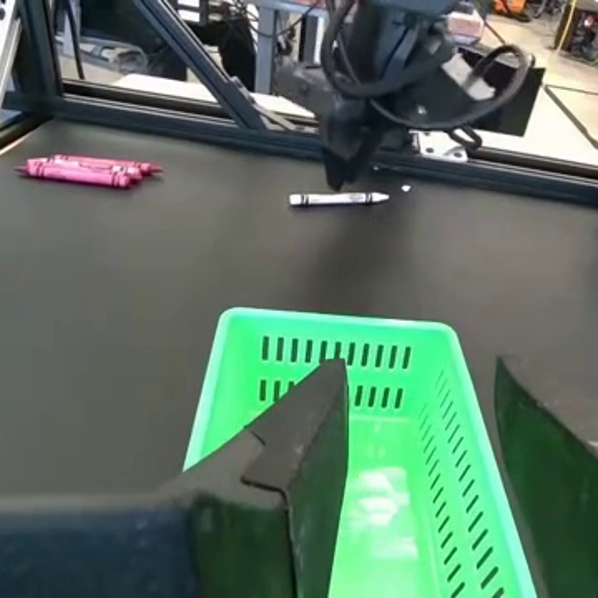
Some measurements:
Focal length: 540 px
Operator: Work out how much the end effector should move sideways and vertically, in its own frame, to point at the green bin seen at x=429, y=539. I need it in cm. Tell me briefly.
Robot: The gripper should go 1.4 centimetres right and 12.2 centimetres down.
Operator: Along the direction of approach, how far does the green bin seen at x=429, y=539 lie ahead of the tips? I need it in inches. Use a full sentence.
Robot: Only counting the approach direction, the green bin seen at x=429, y=539 is forward of the fingertip plane by 3.4 inches.
